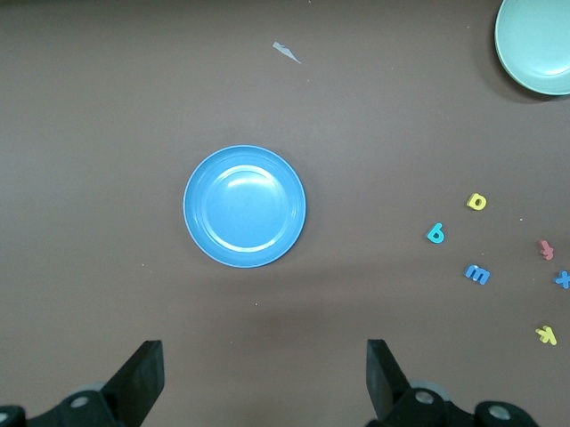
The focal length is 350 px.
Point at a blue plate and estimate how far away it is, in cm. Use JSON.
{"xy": [244, 196], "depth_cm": 57.1}
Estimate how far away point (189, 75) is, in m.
0.566
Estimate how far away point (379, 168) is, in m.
0.569
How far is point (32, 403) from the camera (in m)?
0.613
